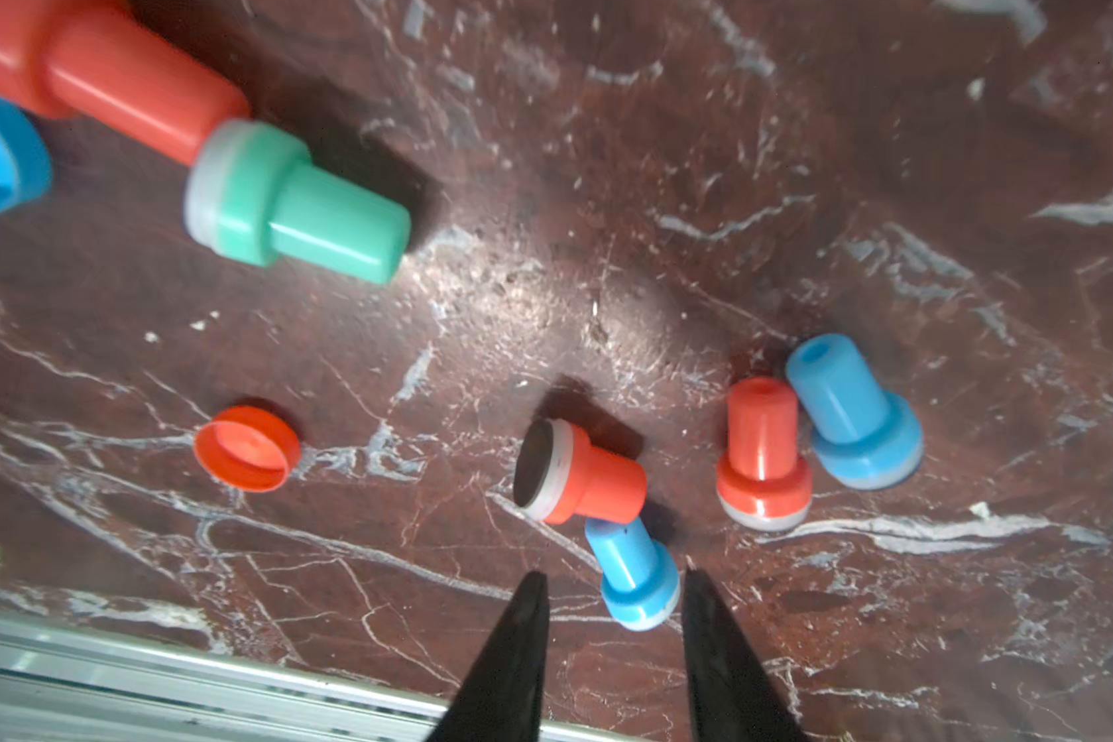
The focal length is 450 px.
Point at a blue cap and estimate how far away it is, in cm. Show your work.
Location: (640, 570)
Endpoints: (604, 578), (673, 559)
Apparent span = sqrt((673 - 604)^2 + (578 - 559)^2) = 72 px
Physical span: about 2.4 cm
Distance = focal length * physical span / apparent span = 450 * 2.4 / 72 = 15.0 cm
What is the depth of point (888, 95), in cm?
9.6
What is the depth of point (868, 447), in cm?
11.3
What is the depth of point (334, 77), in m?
0.095
